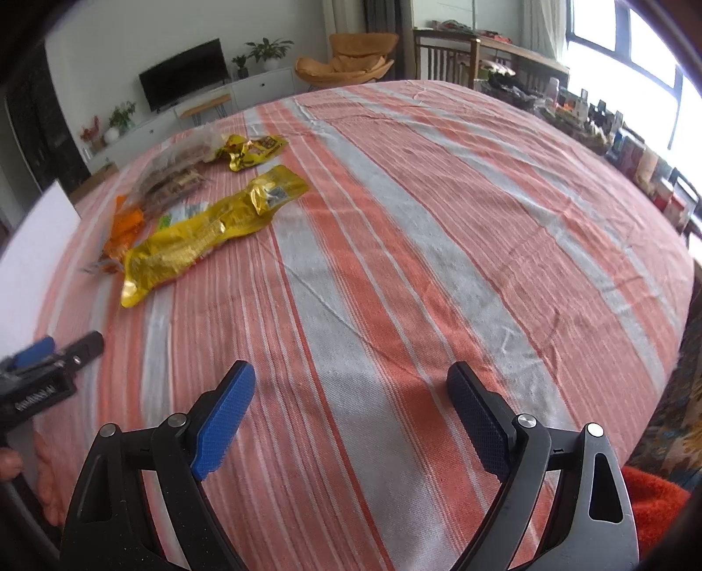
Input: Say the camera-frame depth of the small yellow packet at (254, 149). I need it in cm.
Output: 28.3 centimetres
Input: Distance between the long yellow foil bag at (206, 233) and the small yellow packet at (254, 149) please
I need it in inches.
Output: 6.4 inches
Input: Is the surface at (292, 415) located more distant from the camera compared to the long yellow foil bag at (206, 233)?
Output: No
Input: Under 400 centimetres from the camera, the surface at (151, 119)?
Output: Yes
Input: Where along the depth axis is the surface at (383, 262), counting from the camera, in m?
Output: 0.169 metres
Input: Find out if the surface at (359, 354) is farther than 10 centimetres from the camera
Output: Yes
